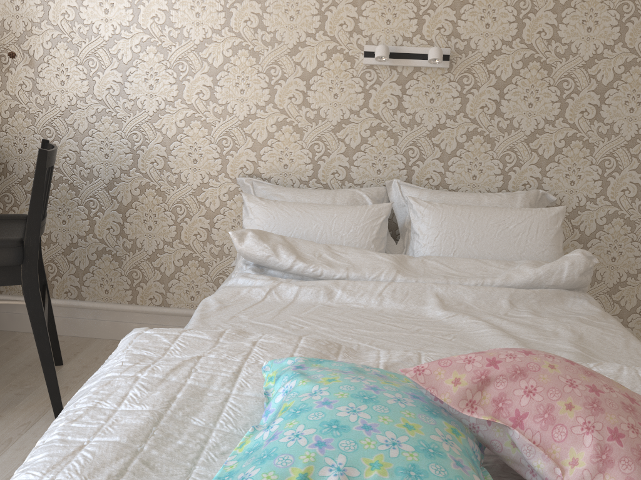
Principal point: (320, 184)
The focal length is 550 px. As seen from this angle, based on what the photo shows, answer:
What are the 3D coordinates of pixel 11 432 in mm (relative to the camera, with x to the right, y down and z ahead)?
(-933, 749, 1668)

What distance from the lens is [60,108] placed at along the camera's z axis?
7.40 feet

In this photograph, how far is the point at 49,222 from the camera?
2323 millimetres

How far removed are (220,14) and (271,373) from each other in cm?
163

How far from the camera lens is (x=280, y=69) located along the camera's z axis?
7.10 ft

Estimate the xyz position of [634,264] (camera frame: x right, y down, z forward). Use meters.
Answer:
(1.22, 0.31, 2.15)

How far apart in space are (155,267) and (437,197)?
119 cm

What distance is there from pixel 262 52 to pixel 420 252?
0.98m

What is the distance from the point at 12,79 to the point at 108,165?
20.7 inches

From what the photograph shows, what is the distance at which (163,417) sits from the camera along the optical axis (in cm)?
86

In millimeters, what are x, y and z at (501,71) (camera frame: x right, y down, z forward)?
(686, -429, 2097)

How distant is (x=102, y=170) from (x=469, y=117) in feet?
4.90

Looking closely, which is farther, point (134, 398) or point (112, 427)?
point (134, 398)

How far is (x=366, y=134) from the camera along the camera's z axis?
2170 mm

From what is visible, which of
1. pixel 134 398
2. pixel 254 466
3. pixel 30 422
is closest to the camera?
pixel 254 466

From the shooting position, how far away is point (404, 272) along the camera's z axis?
1.67 m

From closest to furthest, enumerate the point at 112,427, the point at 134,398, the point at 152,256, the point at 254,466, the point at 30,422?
the point at 254,466
the point at 112,427
the point at 134,398
the point at 30,422
the point at 152,256

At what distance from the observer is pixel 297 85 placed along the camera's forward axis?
7.11 ft

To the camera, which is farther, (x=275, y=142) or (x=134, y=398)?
(x=275, y=142)

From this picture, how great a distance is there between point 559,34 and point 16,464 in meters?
2.25

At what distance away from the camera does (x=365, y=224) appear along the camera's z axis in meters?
1.89

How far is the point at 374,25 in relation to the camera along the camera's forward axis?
6.94 ft

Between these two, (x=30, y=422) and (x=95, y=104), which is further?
(x=95, y=104)
